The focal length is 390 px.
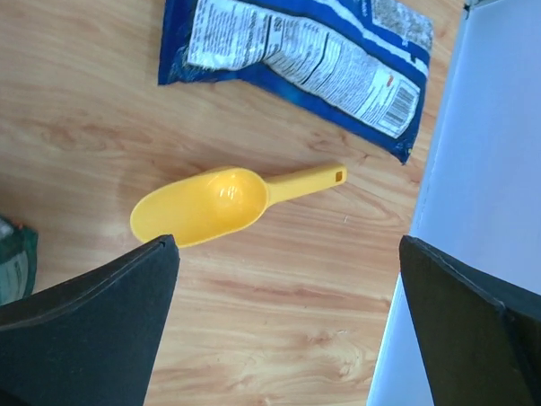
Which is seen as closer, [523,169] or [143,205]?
[143,205]

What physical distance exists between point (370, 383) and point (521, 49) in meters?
0.482

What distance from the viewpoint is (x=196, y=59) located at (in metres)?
0.305

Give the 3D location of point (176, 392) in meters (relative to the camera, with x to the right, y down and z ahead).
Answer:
(-0.093, 0.187, 0.388)

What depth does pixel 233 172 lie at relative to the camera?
350 millimetres

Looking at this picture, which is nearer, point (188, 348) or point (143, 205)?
point (143, 205)

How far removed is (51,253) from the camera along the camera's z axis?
1.065ft

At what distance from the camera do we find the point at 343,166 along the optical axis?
0.419 metres

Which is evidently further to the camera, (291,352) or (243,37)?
(291,352)

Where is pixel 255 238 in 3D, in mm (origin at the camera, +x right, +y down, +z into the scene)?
(-15, 37, 406)

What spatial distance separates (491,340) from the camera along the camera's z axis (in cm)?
7.8

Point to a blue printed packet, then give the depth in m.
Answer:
(300,53), 0.318 m

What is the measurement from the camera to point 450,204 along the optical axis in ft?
1.749

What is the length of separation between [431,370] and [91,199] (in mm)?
301

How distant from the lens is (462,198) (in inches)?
20.45

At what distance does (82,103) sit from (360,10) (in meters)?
0.268

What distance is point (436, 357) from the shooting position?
4.29 inches

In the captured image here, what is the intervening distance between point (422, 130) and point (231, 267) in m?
0.305
